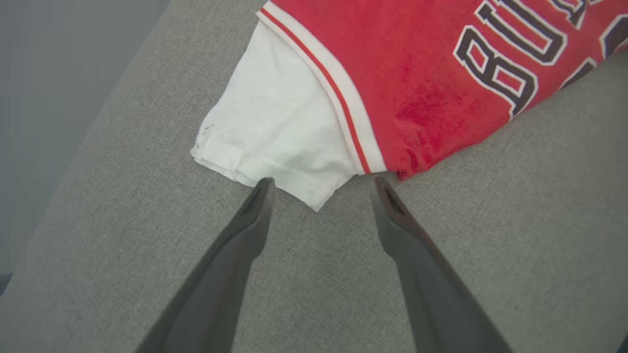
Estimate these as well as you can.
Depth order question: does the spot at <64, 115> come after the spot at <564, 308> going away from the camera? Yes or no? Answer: yes
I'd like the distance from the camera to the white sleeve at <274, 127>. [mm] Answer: 174
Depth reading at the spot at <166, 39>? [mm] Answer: 217
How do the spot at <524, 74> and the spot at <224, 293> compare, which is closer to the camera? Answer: spot at <224, 293>
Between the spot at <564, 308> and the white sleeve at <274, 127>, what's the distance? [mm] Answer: 244
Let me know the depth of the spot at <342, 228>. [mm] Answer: 168
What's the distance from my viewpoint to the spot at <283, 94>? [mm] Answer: 178
